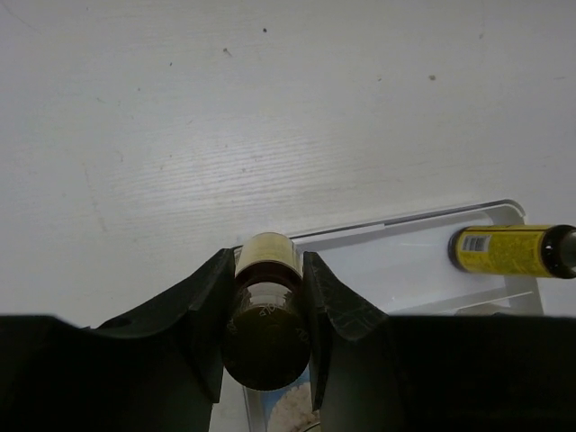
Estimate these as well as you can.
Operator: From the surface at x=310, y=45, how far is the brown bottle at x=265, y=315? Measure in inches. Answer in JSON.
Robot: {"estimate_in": 12.2}
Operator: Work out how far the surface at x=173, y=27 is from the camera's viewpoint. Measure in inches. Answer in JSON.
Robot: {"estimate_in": 13.0}
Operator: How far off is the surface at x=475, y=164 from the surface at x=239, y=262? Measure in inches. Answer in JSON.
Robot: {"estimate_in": 12.1}
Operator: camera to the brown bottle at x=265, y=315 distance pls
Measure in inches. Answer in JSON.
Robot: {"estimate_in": 4.2}
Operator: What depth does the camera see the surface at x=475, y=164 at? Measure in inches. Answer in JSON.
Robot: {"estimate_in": 13.9}
